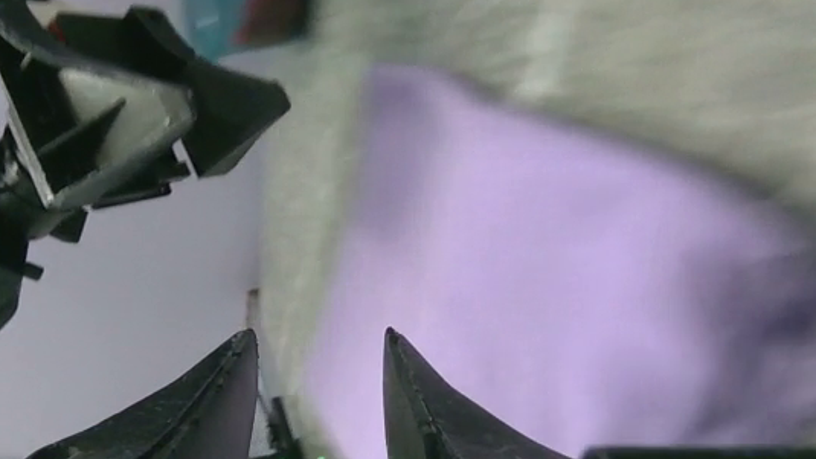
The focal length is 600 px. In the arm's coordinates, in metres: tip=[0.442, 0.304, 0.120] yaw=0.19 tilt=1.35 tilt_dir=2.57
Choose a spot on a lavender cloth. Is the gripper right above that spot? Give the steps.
Lavender cloth: pixel (607, 295)
Where the gripper would land: (608, 321)
Error right in the image ≈ -0.001 m
Error up in the image ≈ 0.007 m
Image right, in the arm's axes = (cos(yaw), sin(yaw)) = (cos(0.19), sin(0.19)) = (0.982, 0.189)
Image up, in the arm's axes = (-sin(yaw), cos(yaw)) = (-0.189, 0.982)
Move = error right × image right + error up × image up = -0.001 × (0.982, 0.189) + 0.007 × (-0.189, 0.982) = (-0.002, 0.007) m
Target = tip + move = (0.442, 0.304) + (-0.002, 0.007) = (0.440, 0.311) m
Distance to move = √((-0.002)² + 0.007²) = 0.007 m
Lined up (within 0.02 m)? 0.007 < 0.02, so yes
